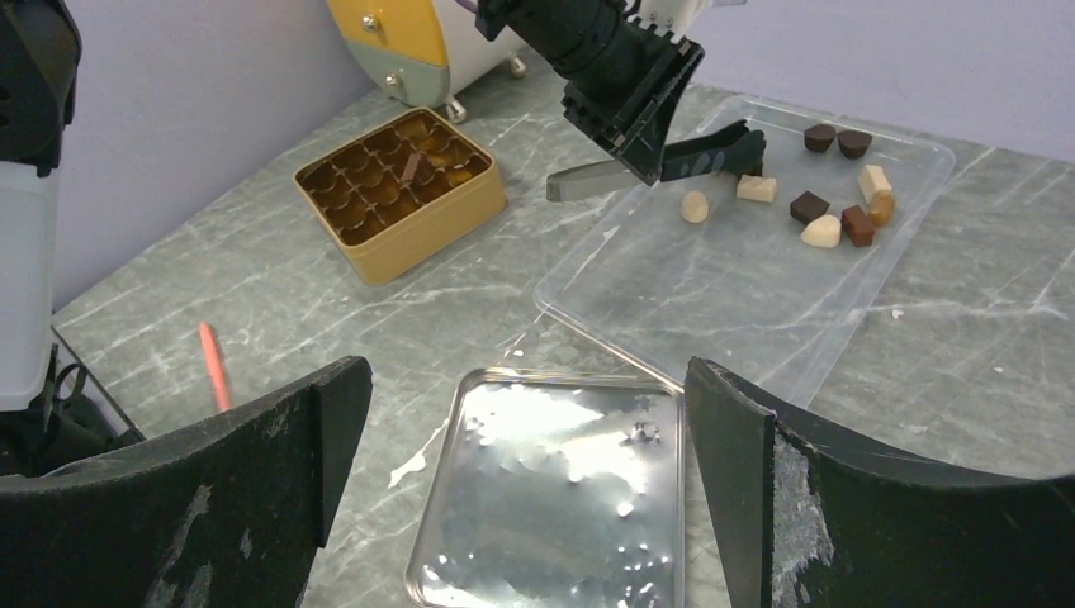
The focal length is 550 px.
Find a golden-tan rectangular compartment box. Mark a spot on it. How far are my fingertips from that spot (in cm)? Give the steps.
Where the fingertips would meet: pixel (526, 370), depth ≈ 14.9 cm
Golden-tan rectangular compartment box: pixel (393, 221), depth ≈ 57.2 cm
Ahead = object depth - fingertip depth = 57.2 - 14.9 = 42.3 cm
Right of the fingertips ≈ -15.4 cm
Down from the fingertips ≈ -10.3 cm
Straight-line distance = √(ahead² + right² + down²) = √(42.3² + (-15.4)² + (-10.3)²) = 46.2 cm
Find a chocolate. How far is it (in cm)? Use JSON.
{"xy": [808, 205], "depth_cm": 51.6}
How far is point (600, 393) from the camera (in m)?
0.45
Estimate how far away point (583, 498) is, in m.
0.40
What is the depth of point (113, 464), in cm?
7.5
